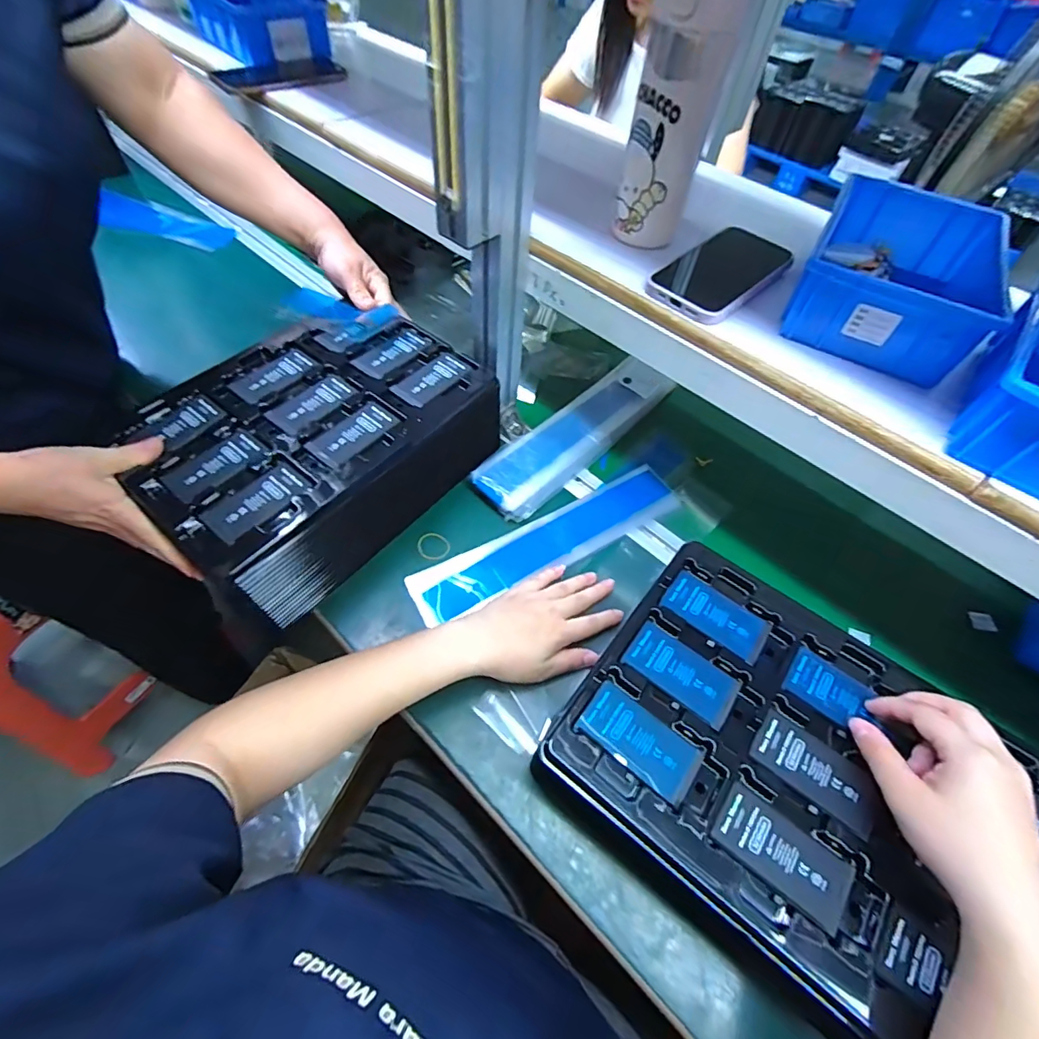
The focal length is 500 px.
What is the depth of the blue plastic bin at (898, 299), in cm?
41.8
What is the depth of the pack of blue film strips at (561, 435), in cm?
63.1
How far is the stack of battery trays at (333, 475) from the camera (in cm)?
54.5
